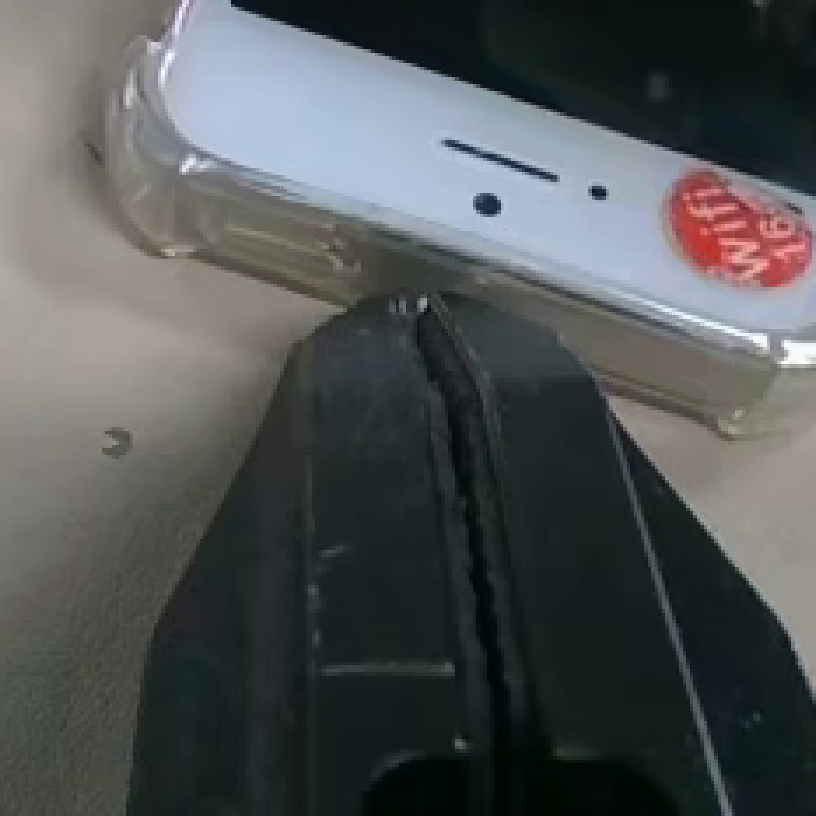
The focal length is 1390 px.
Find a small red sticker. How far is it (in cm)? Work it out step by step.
Location: (744, 236)
Endpoints: (666, 203), (805, 268)
Size in the image = √((805 - 666)² + (268 - 203)²) = 153 px
Actual size ≈ 1.2 cm
Distance = focal length · actual size / size in the image = 1390 · 1.2 / 153 = 10.9 cm
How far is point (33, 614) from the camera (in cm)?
9.4
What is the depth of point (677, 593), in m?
0.065
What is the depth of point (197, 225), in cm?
10.5
